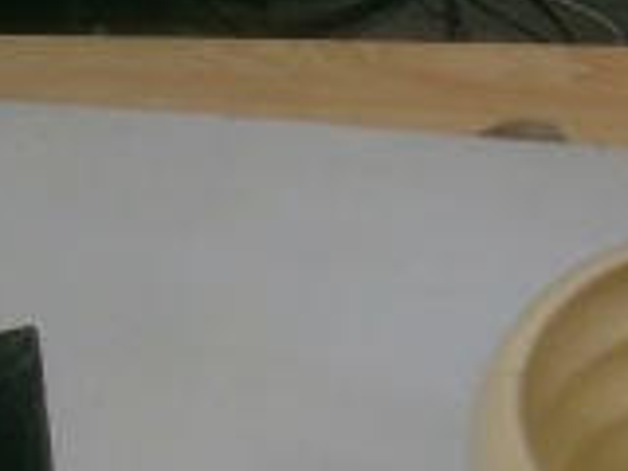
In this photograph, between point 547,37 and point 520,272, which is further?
point 547,37

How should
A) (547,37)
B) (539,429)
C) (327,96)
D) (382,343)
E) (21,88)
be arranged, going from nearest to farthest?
(539,429), (382,343), (327,96), (21,88), (547,37)

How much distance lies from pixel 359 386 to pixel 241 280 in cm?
8.8

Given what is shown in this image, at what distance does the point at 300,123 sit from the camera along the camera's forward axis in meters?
0.45

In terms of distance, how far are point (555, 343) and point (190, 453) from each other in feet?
0.57

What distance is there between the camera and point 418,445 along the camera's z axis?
11.30 inches

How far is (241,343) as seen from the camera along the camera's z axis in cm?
35.1

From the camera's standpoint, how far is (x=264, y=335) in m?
0.35

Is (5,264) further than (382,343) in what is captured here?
Yes

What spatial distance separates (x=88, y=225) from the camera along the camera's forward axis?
0.45m

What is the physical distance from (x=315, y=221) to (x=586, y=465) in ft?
0.68

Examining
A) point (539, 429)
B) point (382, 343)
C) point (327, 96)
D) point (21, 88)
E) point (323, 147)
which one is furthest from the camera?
point (21, 88)

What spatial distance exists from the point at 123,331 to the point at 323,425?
0.12 metres

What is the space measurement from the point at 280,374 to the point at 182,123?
20.4cm

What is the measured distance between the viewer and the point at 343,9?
178.3 cm

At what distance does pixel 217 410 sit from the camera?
1.082 feet

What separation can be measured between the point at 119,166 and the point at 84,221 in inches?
1.68

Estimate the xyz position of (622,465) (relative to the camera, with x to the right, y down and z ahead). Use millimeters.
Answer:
(78, 58, 207)

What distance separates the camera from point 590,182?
1.146ft

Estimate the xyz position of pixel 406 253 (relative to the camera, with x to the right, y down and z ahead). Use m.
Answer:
(0.039, 0.008, 0.356)

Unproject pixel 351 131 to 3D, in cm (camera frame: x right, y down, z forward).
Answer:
(2.0, -5.1, 43.1)

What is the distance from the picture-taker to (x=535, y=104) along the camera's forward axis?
1.415 feet

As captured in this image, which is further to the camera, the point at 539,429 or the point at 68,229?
the point at 68,229
